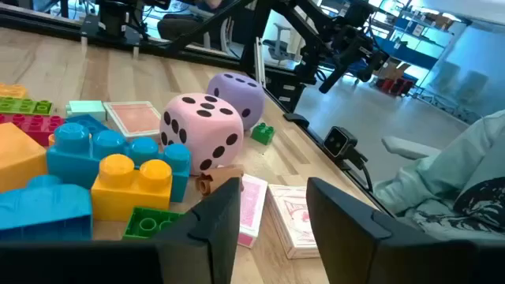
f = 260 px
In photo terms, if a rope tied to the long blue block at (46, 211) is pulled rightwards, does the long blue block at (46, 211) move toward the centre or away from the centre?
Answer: Toward the centre.
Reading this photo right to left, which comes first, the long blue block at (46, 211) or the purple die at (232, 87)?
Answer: The purple die.
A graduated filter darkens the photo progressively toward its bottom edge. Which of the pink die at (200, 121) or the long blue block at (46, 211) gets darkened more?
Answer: The long blue block.
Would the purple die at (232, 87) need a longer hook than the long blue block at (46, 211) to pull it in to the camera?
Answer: Yes.
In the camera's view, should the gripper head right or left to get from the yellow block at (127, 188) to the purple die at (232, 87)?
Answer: Right.
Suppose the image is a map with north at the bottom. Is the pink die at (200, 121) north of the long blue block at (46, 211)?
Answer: No.
